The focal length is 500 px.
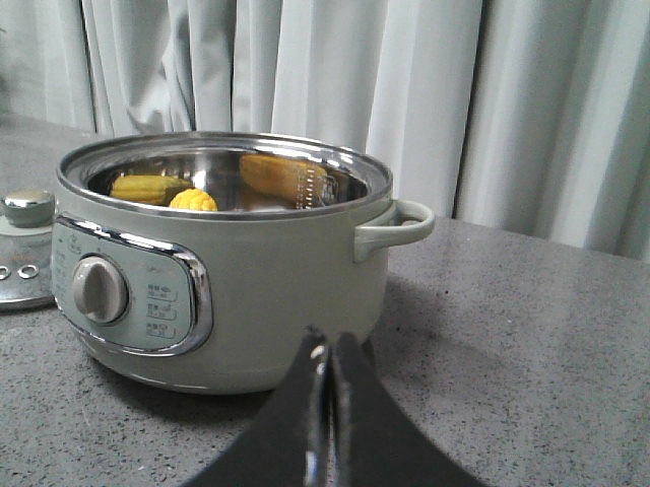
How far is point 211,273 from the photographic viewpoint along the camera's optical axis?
0.275m

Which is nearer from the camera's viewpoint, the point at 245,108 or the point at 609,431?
the point at 609,431

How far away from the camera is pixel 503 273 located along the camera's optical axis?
54.6cm

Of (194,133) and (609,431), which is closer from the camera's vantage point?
(609,431)

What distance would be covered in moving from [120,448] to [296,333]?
0.385 ft

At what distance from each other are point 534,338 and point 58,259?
1.209 ft

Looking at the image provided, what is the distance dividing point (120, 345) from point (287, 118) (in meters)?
0.563

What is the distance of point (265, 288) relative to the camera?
0.284 metres

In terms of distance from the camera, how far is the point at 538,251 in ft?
2.014

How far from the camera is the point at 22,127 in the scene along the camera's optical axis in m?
1.046

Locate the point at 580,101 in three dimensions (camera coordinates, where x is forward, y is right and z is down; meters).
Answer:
(0.634, 0.318, -0.166)

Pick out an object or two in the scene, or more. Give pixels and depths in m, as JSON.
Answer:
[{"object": "yellow corn", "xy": [194, 199], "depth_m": 0.409}]

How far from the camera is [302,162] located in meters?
0.464

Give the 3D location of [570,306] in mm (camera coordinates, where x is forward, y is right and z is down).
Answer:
(484, 233, 72)

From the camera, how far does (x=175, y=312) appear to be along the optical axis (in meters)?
0.278

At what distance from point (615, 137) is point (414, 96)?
0.252 m

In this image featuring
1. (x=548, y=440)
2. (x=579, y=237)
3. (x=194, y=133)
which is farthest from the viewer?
(x=579, y=237)

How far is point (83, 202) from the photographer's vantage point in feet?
0.948
